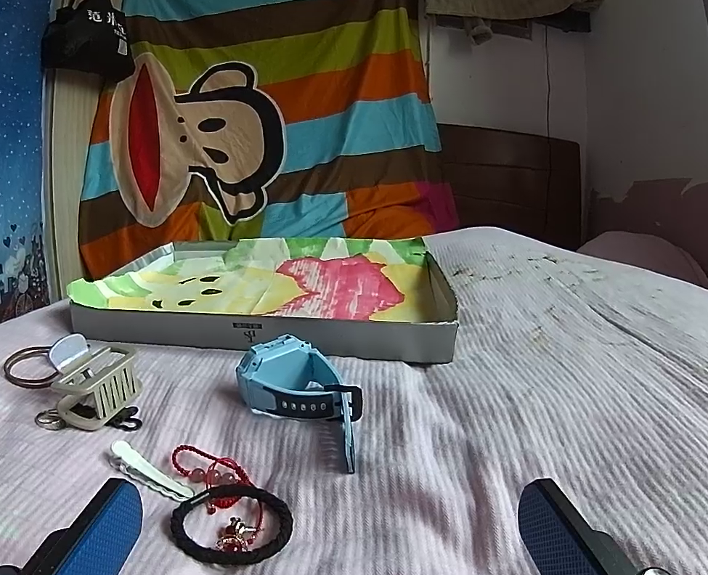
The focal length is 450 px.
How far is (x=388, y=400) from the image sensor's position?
0.895 ft

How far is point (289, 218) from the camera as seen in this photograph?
4.801ft

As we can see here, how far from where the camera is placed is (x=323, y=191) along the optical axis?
5.012 ft

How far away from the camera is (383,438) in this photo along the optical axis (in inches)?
9.35

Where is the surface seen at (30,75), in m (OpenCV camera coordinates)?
(-0.935, -0.689, 0.966)

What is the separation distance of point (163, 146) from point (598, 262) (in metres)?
1.420

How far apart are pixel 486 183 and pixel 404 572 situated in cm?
175.5

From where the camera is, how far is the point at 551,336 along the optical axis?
1.124 ft

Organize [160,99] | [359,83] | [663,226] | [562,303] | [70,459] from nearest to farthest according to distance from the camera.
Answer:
[70,459]
[562,303]
[663,226]
[160,99]
[359,83]

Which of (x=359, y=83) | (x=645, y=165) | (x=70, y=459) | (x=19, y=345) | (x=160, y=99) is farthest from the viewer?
(x=359, y=83)

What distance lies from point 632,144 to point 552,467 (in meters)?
1.628

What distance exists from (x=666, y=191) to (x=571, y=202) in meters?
0.575

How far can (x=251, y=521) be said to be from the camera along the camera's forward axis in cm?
18.5

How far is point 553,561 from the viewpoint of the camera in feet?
0.257

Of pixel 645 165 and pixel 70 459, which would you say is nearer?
pixel 70 459

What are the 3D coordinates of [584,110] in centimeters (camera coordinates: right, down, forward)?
(101.6, -81.6, 168.6)

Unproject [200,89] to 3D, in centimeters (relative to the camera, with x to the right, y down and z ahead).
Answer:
(-58.0, -80.0, 156.9)

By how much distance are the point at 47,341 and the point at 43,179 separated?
1.167m

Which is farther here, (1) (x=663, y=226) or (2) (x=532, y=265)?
(1) (x=663, y=226)

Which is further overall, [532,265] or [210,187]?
[210,187]

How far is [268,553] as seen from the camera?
6.41 inches

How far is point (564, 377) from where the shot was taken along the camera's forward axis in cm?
27.0

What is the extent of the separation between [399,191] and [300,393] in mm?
1383
